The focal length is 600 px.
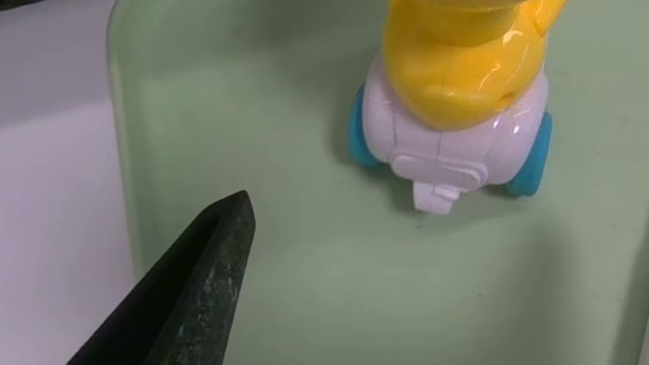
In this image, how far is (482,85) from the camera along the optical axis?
14.0 cm

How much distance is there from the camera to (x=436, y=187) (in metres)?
0.161

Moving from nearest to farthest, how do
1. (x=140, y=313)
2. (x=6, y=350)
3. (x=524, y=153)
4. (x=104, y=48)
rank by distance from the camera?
(x=140, y=313)
(x=524, y=153)
(x=6, y=350)
(x=104, y=48)

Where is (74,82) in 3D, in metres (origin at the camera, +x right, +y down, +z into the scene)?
(-0.086, -0.035, 0.229)

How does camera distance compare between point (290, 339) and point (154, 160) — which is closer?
point (290, 339)

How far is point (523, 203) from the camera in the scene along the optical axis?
17.6 cm

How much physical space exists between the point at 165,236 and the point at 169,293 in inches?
3.99

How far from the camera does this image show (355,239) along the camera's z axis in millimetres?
183

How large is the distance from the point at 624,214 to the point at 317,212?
0.311 feet

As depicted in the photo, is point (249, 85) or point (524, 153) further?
point (249, 85)

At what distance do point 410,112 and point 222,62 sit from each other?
8.7 cm

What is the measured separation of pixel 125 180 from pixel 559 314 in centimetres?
13.6

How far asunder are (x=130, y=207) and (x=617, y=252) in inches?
5.75

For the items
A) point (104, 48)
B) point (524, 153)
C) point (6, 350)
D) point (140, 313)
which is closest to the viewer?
point (140, 313)

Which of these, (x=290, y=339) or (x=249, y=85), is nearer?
(x=290, y=339)

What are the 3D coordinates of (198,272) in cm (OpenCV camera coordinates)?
(-2.0, 1.5, 10.0)

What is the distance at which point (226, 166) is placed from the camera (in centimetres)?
20.1

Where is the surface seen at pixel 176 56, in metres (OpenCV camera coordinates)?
(-0.050, -0.043, 0.221)

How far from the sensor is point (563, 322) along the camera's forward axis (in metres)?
0.160

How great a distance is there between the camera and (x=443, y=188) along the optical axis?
0.160m

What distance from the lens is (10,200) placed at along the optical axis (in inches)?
8.49

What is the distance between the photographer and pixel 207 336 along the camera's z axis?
0.326ft

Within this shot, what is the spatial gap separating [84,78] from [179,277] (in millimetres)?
152
